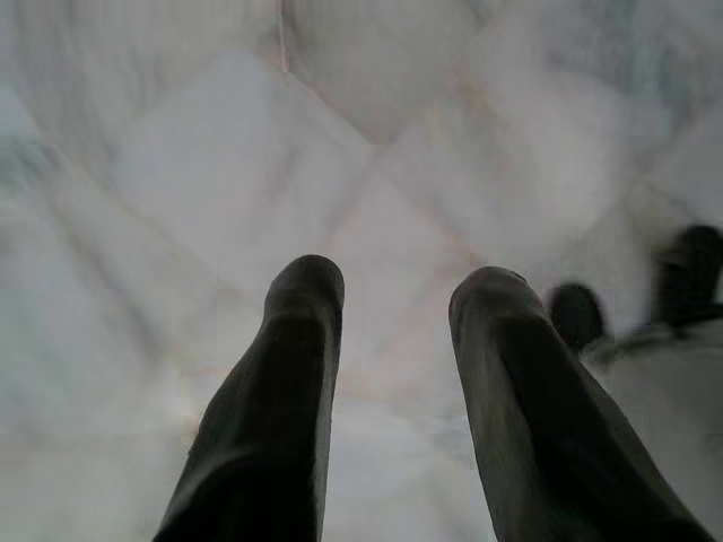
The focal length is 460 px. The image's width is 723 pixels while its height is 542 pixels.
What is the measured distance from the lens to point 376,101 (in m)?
0.61

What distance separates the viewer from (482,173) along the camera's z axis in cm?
60.5

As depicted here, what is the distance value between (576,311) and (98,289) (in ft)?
2.38

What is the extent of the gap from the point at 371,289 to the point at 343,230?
0.09 m

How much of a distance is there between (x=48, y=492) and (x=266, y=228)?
0.67 metres

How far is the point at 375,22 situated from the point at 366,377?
1.597 ft

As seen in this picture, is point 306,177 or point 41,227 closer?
point 306,177

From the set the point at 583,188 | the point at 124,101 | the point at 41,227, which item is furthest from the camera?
the point at 41,227

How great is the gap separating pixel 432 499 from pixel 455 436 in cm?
10.8

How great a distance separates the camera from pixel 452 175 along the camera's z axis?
2.004ft

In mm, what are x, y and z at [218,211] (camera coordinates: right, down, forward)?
(-214, -89, 667)

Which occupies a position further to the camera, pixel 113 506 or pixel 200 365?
pixel 113 506

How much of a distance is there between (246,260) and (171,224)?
13.0 cm

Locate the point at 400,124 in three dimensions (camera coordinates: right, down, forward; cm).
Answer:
(4.7, -19.8, 61.2)

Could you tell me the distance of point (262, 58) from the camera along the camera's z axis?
62.8 cm

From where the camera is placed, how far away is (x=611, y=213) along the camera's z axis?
0.59 metres

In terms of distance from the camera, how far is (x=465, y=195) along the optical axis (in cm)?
61.1

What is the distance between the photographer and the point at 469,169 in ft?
1.99

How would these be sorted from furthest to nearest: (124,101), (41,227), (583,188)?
1. (41,227)
2. (124,101)
3. (583,188)

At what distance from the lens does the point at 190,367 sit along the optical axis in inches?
28.38

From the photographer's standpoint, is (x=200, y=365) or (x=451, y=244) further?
(x=200, y=365)

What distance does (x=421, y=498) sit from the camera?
0.68 meters

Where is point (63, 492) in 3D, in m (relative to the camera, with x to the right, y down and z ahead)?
(-0.550, 0.401, 0.834)
